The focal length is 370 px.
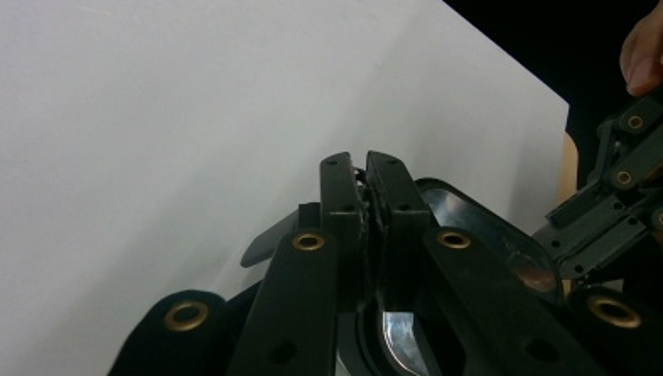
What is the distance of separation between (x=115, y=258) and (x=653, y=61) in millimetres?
234

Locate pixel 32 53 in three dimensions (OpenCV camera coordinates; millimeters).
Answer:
(-146, -66, 179)

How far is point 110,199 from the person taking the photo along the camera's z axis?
0.166m

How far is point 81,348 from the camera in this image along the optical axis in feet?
0.457

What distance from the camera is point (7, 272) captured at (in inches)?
5.48

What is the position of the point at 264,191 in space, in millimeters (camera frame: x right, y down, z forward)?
(-37, 2, 202)

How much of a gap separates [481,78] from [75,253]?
0.352 m

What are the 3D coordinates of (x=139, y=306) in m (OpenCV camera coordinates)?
(-0.081, 0.050, 0.153)

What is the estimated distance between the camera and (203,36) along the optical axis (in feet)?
0.753

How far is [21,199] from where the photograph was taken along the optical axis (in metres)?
0.151

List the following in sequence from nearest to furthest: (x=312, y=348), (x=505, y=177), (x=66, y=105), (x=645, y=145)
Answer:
(x=312, y=348), (x=645, y=145), (x=66, y=105), (x=505, y=177)

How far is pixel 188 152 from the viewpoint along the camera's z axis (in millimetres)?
192

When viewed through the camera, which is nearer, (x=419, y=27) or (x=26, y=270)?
(x=26, y=270)

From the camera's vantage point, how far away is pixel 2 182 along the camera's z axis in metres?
0.151

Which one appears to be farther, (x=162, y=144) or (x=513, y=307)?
(x=162, y=144)

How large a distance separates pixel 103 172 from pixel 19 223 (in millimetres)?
37

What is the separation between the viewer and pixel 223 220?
0.186 meters

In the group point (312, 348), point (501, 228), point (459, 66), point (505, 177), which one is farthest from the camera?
point (459, 66)

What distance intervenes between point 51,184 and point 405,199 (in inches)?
6.17

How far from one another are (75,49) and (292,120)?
120mm

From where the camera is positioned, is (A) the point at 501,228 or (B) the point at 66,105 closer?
(A) the point at 501,228

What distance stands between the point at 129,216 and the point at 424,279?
14.3 cm

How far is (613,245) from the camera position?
153 mm
